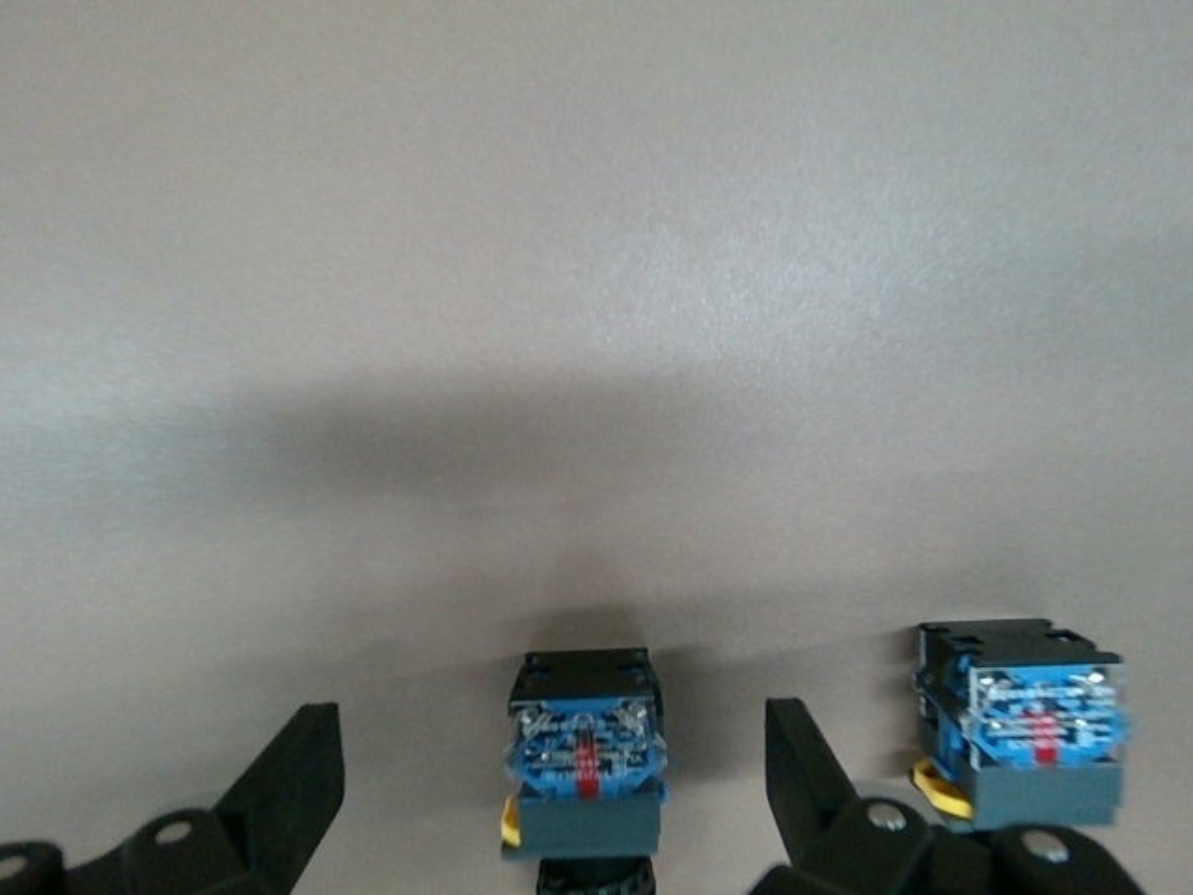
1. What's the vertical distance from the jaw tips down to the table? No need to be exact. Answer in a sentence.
The drop is 2 cm.
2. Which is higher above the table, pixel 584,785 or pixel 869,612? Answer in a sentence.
It's pixel 584,785.
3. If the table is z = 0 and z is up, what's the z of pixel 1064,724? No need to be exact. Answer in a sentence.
It's 3 cm up.
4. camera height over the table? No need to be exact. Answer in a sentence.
The camera is at 17 cm.
